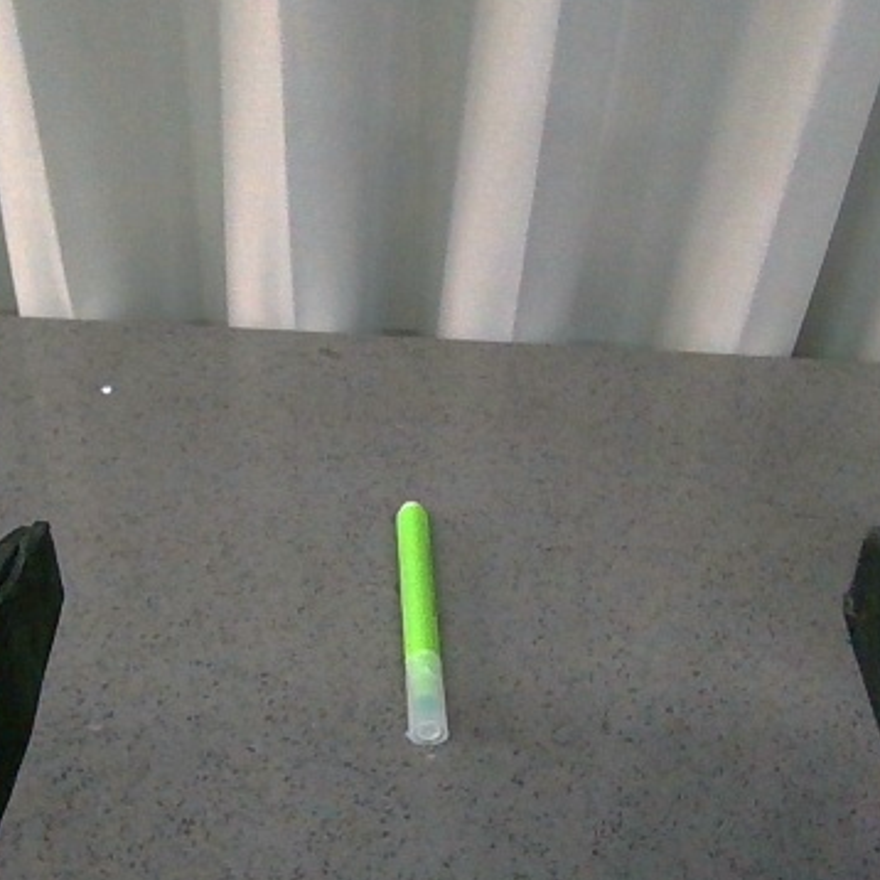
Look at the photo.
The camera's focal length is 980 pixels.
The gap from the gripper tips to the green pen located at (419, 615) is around 35.0 cm.
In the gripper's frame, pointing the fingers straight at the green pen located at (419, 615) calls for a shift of 2.0 cm right and 24.9 cm down.
